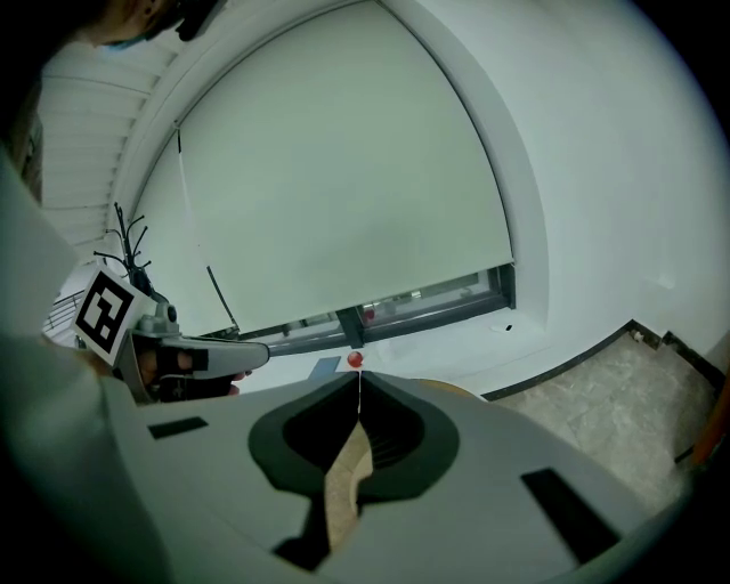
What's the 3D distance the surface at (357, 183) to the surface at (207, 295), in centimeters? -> 133.0 centimeters
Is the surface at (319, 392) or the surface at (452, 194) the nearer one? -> the surface at (319, 392)
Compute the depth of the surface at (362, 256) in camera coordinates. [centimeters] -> 76.1 centimeters
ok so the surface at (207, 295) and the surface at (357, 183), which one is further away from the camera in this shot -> the surface at (207, 295)
